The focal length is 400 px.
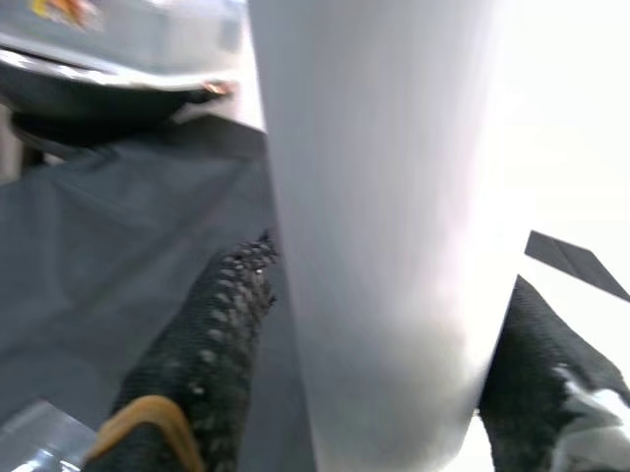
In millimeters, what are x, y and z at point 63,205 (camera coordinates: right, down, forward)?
(-273, -32, 430)

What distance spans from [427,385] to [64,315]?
0.326m

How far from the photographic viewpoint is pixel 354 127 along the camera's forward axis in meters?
0.049

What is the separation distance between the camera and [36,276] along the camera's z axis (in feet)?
1.088

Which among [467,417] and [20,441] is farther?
[20,441]

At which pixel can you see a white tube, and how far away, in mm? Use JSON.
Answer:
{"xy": [383, 216], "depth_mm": 53}

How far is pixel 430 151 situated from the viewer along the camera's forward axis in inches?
1.96

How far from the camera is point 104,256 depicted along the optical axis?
1.232ft

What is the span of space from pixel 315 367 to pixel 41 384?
0.270m

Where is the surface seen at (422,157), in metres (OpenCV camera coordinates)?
(0.013, -0.010, 0.050)

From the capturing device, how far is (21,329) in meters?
0.286

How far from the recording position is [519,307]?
0.066 metres

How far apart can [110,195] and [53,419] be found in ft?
0.958

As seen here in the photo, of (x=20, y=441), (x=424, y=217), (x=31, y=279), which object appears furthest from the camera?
(x=31, y=279)

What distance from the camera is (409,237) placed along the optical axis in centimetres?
5.2

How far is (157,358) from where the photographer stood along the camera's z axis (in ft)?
0.193

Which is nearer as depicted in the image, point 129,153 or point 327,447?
point 327,447
